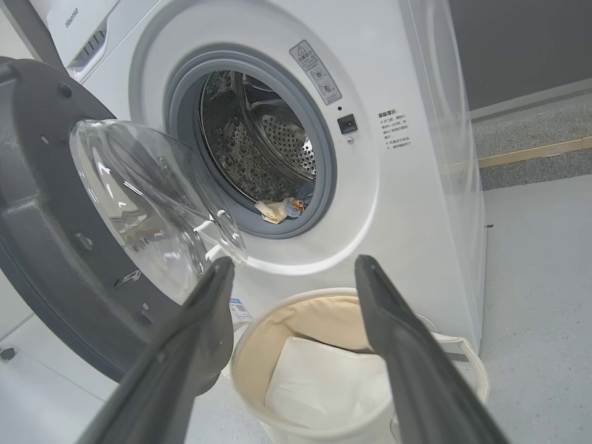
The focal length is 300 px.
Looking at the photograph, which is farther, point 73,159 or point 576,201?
point 576,201

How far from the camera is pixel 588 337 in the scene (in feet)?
1.693

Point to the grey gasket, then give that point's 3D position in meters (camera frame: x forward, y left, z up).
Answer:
[296,229], at (0.585, -0.001, -0.014)

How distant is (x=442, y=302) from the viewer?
1.633 feet

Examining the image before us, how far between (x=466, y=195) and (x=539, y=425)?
0.373 metres

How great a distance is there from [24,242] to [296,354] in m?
0.496

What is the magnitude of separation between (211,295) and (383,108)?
0.342 meters

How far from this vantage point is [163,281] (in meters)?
0.336

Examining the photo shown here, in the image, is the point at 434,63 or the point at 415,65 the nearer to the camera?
the point at 415,65

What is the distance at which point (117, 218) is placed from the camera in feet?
1.031

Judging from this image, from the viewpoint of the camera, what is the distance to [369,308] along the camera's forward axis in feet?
0.292

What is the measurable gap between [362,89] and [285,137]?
1.687 feet

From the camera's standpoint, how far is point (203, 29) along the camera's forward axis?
1.403 feet

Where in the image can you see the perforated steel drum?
(266, 148)

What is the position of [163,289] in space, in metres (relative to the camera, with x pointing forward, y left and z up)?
(0.324, 0.142, -0.072)

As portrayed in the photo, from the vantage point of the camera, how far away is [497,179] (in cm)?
94.6

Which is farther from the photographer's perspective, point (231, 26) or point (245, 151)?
point (245, 151)

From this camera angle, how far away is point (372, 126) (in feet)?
1.250

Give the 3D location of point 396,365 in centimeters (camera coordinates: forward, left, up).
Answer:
(7.5, -2.5, -3.5)
